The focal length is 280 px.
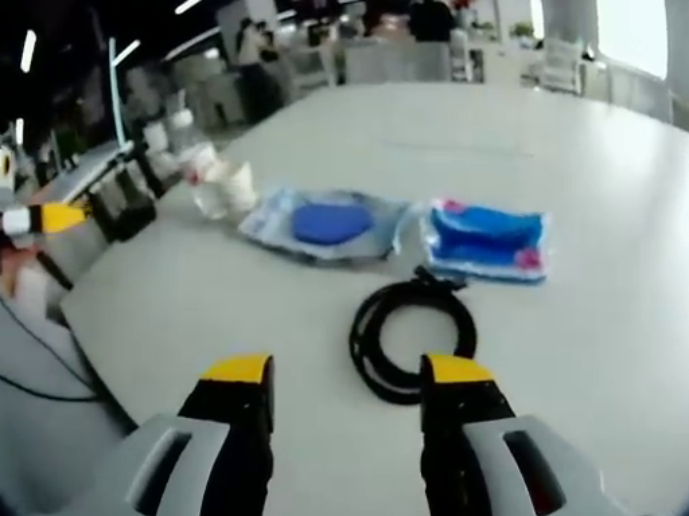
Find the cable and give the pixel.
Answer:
(412, 337)

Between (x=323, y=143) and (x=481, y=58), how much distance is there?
2759 millimetres

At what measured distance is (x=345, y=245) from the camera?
0.310 metres

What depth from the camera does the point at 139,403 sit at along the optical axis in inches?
8.03

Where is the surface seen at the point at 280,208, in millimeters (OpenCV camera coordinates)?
(-87, -66, 379)

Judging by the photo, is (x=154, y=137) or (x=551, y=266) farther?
(x=154, y=137)

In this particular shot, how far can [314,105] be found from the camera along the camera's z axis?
2.727 feet

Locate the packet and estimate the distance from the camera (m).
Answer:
[486,239], 0.262 m

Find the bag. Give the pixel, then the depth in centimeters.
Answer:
(327, 225), 33.4 centimeters

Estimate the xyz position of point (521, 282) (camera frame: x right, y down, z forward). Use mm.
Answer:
(170, 28, 238)

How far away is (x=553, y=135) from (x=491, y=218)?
1.294 feet

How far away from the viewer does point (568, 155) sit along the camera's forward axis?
1.255 feet

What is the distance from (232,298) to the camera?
0.291 metres

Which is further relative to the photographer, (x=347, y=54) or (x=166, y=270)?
(x=347, y=54)

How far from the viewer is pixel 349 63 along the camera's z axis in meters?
1.006

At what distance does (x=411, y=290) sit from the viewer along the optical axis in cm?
24.6

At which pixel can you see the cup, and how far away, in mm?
[230, 190], 345 mm

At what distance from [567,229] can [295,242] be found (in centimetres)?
33.4

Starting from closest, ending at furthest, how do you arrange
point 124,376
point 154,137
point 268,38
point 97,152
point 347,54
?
1. point 124,376
2. point 97,152
3. point 347,54
4. point 154,137
5. point 268,38

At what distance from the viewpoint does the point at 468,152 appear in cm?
43.1

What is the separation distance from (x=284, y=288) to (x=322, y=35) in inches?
125.37
